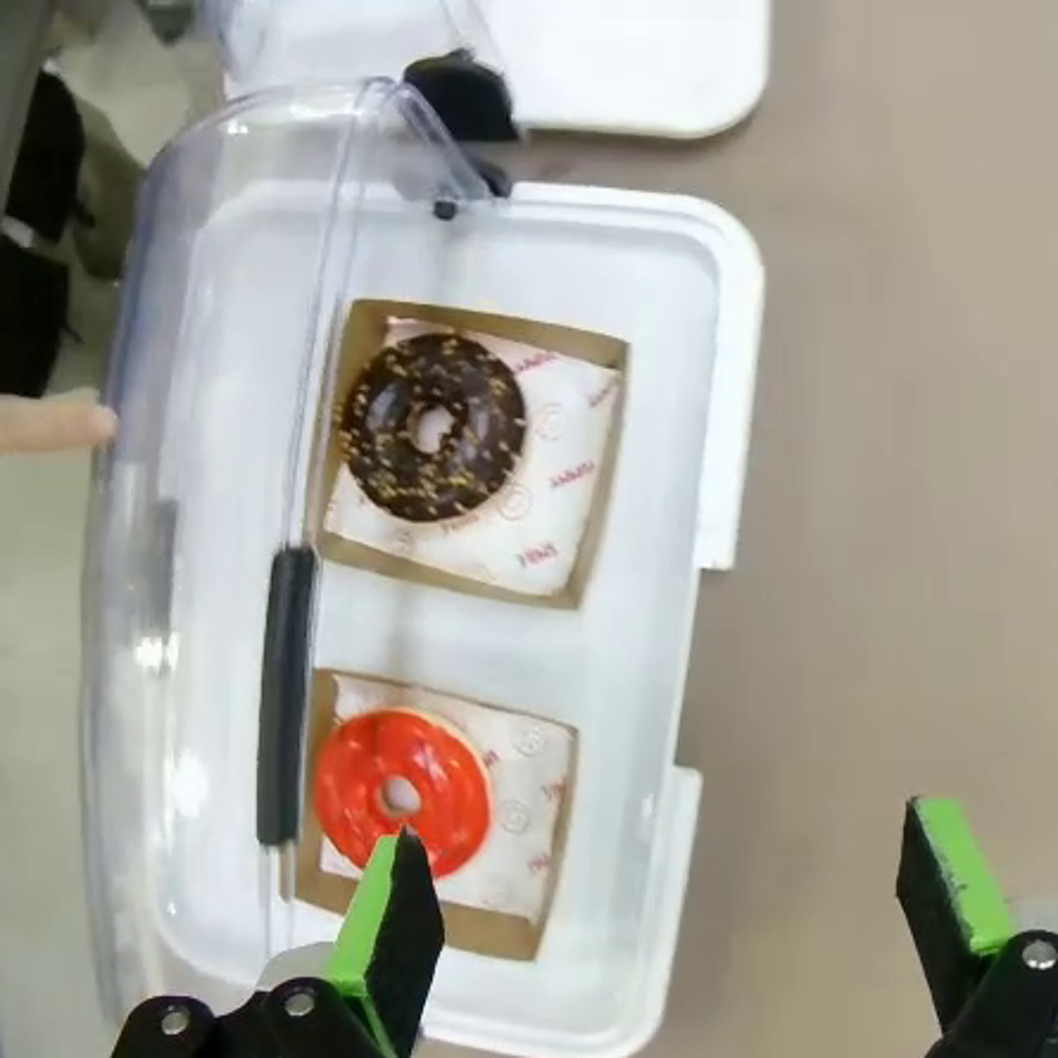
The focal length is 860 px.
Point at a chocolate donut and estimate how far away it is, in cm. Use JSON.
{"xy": [424, 374], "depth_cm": 40.2}
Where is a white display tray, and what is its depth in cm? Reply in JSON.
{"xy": [655, 272], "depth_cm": 41.4}
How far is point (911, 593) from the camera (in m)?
0.421
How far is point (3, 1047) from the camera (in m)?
1.527
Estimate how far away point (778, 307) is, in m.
0.418
